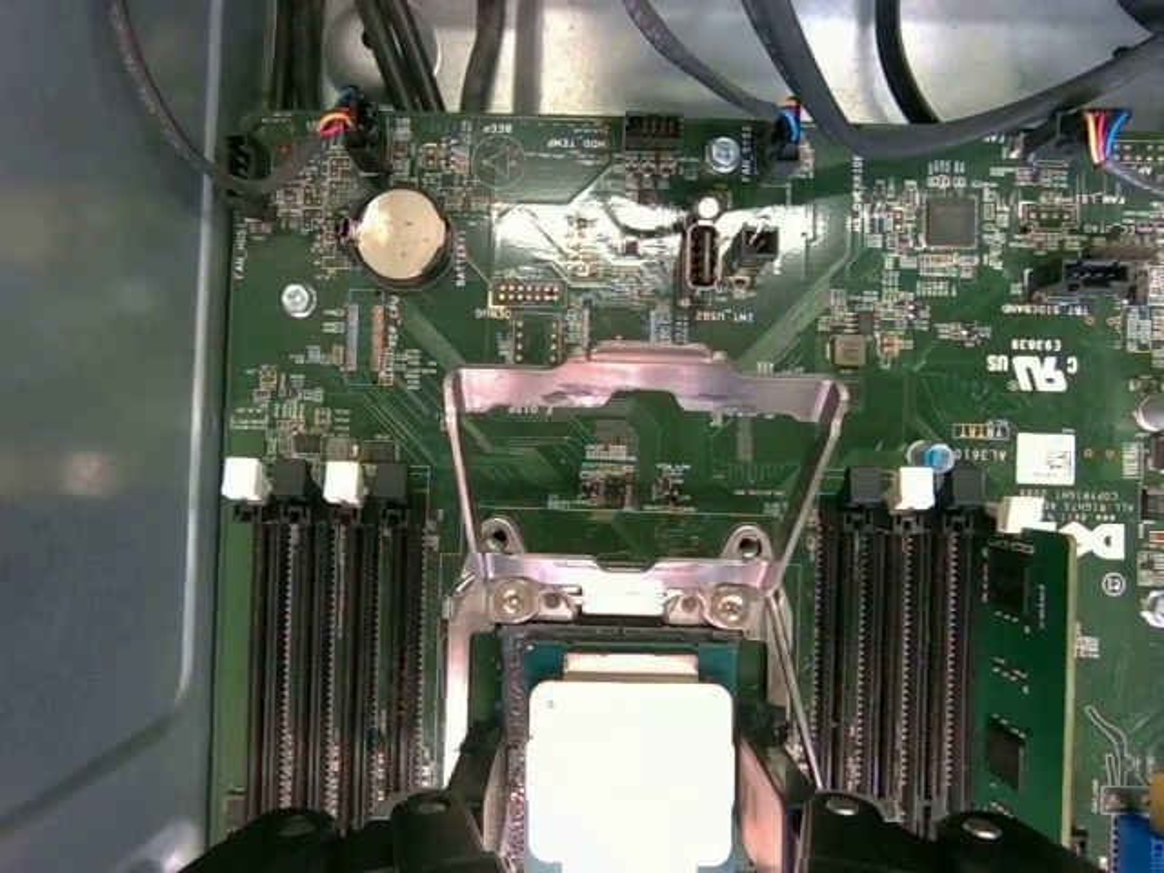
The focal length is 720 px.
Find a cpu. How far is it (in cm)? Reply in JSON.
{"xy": [628, 753], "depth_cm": 14.9}
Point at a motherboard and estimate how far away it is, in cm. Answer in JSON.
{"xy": [548, 273], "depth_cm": 16.3}
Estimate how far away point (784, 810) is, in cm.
11.2
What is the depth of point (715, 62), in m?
0.177
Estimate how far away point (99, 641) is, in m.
0.127
